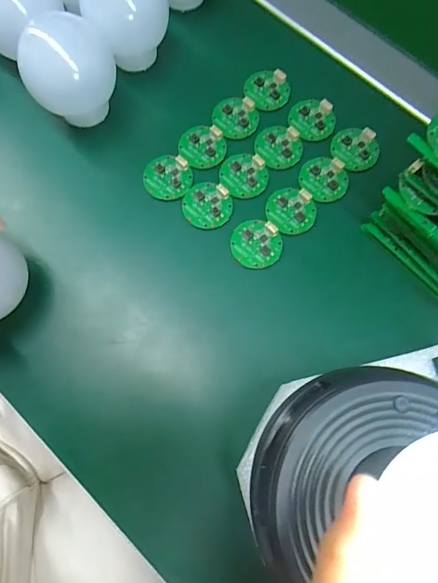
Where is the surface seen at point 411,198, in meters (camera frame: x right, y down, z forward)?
(0.112, -0.054, 0.236)

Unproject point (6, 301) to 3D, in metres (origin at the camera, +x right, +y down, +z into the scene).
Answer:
(-0.129, 0.006, 0.246)

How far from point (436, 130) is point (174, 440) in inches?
11.10

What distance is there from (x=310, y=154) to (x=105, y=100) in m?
0.15

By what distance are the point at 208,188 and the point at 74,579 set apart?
0.37m

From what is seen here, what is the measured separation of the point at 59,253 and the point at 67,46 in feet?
0.50

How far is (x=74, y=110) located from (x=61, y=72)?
0.085ft

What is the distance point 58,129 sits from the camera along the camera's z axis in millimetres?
303

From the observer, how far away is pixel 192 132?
29.9cm

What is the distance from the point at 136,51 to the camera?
29.9 centimetres

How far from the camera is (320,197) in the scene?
29.0cm

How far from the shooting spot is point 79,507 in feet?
1.31

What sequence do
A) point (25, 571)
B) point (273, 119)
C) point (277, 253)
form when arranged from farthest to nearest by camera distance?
point (25, 571) > point (273, 119) > point (277, 253)

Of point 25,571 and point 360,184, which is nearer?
point 360,184

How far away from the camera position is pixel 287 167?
11.67 inches

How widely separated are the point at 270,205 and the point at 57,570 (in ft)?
1.23

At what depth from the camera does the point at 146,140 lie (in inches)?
12.49

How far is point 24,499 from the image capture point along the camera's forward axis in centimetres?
37.4

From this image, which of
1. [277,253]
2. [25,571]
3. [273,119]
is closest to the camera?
[277,253]

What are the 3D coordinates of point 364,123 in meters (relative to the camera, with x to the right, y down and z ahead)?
(0.109, -0.127, 0.304)

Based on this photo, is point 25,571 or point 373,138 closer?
point 373,138

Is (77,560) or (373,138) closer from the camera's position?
(373,138)

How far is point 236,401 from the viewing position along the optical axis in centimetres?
32.4
